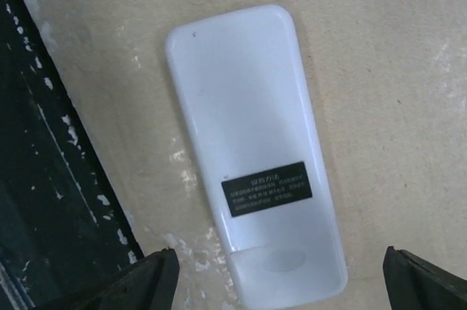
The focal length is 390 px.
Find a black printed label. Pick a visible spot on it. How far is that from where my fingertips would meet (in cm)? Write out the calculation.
Where the fingertips would meet: pixel (281, 248), depth: about 14.8 cm
Black printed label: pixel (277, 187), depth: about 16.7 cm
Forward = object depth - fingertip depth = 16.7 - 14.8 = 1.9 cm
Right of the fingertips: about -0.2 cm
Down from the fingertips: about -2.3 cm
Distance = sqrt(forward^2 + right^2 + down^2) = sqrt(1.9^2 + (-0.2)^2 + (-2.3)^2) = 3.0 cm
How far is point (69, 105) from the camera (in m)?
0.174
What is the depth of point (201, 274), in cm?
19.7
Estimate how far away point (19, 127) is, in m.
0.175
